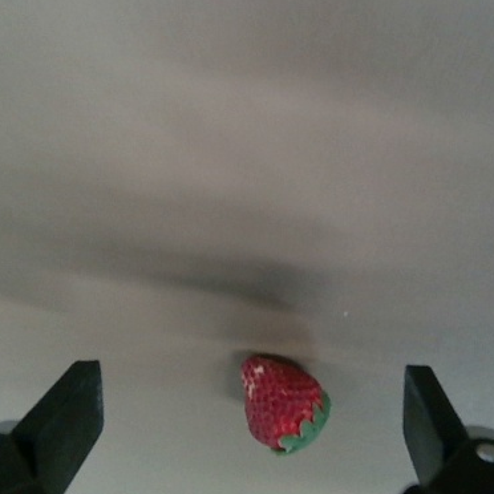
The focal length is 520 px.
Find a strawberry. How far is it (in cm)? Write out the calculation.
Pixel: (286, 404)
Endpoints: (282, 360), (292, 452)
Span in the image = sqrt((292 - 282)**2 + (452 - 360)**2) = 93 px
Real span ~ 3.2 cm
Distance = focal length * real span / span in the image = 520 * 3.2 / 93 = 17.9 cm
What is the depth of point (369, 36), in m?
0.140
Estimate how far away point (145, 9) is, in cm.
13.7
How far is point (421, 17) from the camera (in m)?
0.138
